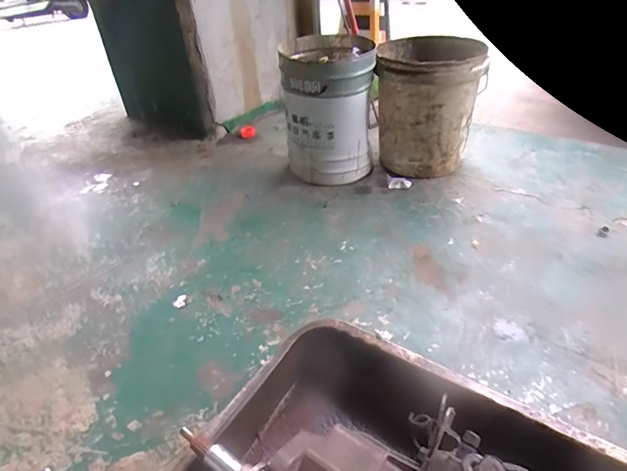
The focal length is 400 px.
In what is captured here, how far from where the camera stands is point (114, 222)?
105.7cm

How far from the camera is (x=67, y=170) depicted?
1.36m

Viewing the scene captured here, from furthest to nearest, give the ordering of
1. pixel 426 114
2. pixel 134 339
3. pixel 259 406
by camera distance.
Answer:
pixel 426 114 > pixel 134 339 > pixel 259 406

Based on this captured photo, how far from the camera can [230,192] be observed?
3.687 ft

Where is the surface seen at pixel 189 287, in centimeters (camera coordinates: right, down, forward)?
(-26.3, 11.2, 85.6)

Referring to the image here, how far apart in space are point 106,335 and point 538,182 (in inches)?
42.47

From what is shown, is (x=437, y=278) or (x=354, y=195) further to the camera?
(x=354, y=195)

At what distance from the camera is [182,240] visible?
978 millimetres

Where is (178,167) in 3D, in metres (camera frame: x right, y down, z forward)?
(-0.421, -0.212, 1.258)

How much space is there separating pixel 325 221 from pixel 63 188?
2.845 ft

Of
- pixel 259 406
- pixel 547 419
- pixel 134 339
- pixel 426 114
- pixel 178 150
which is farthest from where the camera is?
pixel 178 150

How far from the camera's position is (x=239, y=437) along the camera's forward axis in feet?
1.82

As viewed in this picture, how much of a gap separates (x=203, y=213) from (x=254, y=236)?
0.601 ft

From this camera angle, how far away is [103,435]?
0.61 meters

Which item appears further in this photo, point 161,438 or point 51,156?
point 51,156

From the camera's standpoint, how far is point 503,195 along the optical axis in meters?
1.03

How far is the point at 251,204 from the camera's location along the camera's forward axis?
1080mm

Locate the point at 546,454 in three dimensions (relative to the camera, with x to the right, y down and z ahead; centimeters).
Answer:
(27.8, 26.1, 48.0)

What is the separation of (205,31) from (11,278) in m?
0.87

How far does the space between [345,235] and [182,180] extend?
0.55 m

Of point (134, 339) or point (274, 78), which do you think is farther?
point (274, 78)

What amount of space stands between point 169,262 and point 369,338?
1.747 ft

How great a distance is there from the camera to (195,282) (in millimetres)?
868
